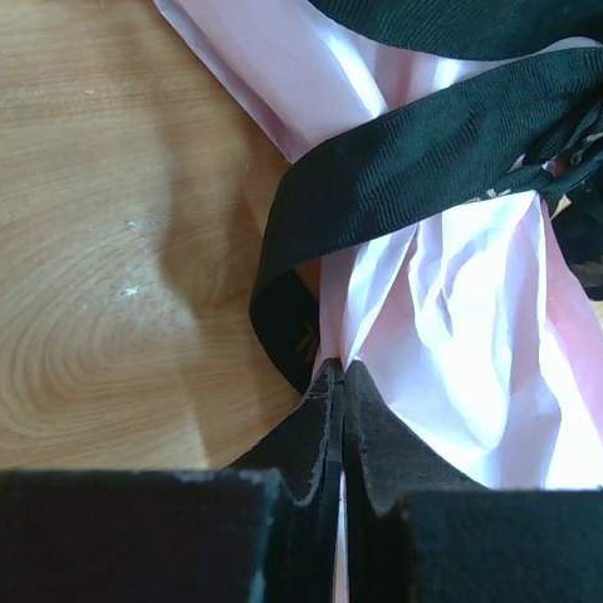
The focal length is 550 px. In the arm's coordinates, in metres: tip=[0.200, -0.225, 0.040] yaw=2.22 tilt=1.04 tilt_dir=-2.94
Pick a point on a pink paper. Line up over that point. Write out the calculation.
Pink paper: at (454, 304)
Spot straight below the gripper: (288, 360)
Gap right in the picture ~ 0.018 m
Gap up in the picture ~ 0.019 m
Picture right, in the arm's axes = (cos(yaw), sin(yaw)) = (cos(2.22), sin(2.22)) = (-0.605, 0.797)
Picture up, in the arm's axes = (-sin(yaw), cos(yaw)) = (-0.797, -0.605)
Move = gap right * picture right + gap up * picture up = 0.018 * (-0.605, 0.797) + 0.019 * (-0.797, -0.605) = (-0.026, 0.003) m
Goal = tip + move = (0.200, -0.225) + (-0.026, 0.003) = (0.174, -0.222) m
Distance to move = sqrt((-0.026)**2 + 0.003**2) = 0.026 m
Already lined up (within 0.02 m)? 0.026 >= 0.02, so no
